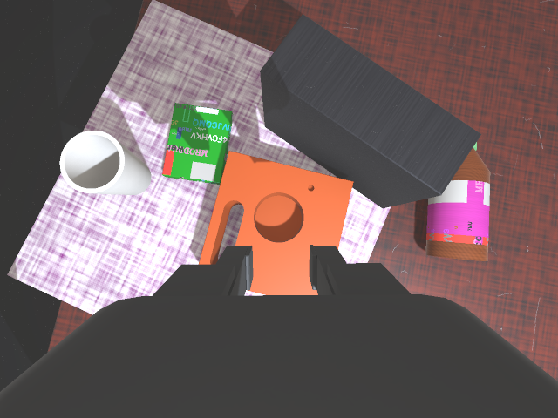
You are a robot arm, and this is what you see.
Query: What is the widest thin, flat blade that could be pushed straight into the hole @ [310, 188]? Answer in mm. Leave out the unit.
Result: 6
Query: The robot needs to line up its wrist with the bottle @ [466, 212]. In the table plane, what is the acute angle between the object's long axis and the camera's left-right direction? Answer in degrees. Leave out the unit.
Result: 85
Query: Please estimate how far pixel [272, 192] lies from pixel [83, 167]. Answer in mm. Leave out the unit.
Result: 176
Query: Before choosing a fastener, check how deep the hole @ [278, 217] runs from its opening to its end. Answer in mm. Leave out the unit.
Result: 23
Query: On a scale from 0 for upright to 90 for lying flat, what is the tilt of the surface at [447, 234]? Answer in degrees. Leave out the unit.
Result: 42
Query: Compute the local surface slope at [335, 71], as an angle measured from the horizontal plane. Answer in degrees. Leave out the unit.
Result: 0
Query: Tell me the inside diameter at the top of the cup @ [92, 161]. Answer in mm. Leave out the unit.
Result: 47
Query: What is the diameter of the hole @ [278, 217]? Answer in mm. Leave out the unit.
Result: 48
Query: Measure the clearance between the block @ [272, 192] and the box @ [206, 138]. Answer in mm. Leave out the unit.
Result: 6
